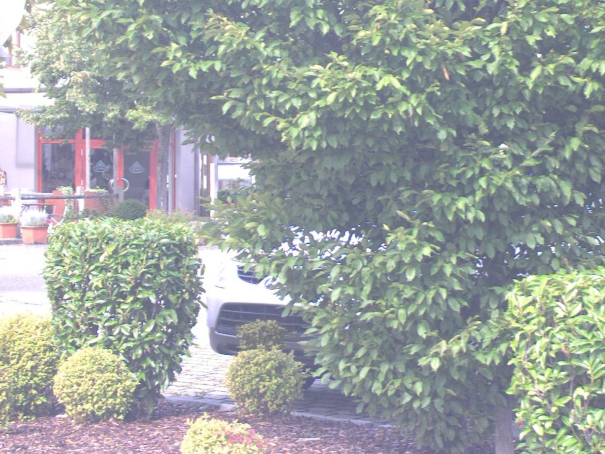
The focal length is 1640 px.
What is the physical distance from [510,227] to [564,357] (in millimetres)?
652

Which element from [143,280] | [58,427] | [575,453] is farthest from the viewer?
[58,427]

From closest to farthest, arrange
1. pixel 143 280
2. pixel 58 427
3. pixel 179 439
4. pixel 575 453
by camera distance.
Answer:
pixel 575 453 → pixel 179 439 → pixel 143 280 → pixel 58 427

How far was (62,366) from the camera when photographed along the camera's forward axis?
1036cm

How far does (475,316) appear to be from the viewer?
661cm

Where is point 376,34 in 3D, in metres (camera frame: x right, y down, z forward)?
(0.28, -0.71, 6.10)

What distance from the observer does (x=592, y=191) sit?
6572 mm

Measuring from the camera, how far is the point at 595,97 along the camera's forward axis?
247 inches

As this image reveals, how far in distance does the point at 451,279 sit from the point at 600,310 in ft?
2.28

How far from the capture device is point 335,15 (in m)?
6.15

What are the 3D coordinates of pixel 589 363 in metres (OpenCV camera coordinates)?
(1.05, 0.49, 5.97)

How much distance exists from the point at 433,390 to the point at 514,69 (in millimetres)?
1526

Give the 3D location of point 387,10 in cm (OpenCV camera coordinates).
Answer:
(31, -79, 605)

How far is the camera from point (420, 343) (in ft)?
22.3

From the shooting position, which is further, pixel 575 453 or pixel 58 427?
pixel 58 427

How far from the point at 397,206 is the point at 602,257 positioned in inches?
36.1

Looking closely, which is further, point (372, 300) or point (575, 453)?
point (372, 300)

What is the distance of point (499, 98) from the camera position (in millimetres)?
6454

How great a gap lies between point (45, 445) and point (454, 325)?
3094 mm

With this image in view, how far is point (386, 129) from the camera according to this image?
6053 mm

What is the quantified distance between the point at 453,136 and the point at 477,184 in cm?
20

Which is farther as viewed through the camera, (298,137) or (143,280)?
(143,280)

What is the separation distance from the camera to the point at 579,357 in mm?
5990
